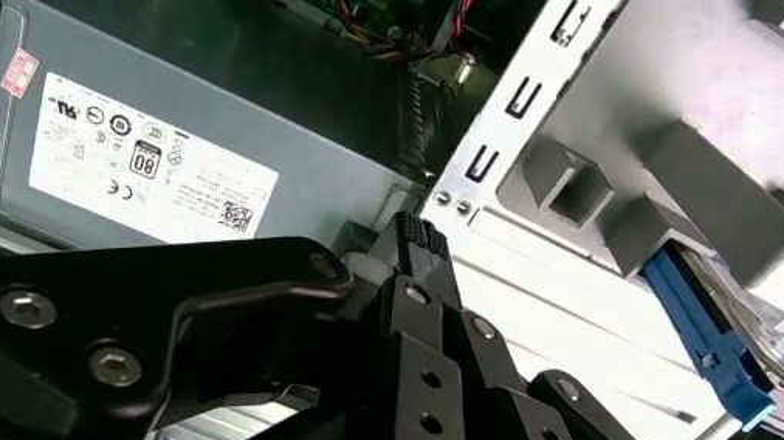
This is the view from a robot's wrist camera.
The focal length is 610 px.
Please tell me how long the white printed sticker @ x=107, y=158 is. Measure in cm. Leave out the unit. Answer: 7.7
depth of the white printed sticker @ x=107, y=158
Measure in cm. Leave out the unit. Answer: 20.3
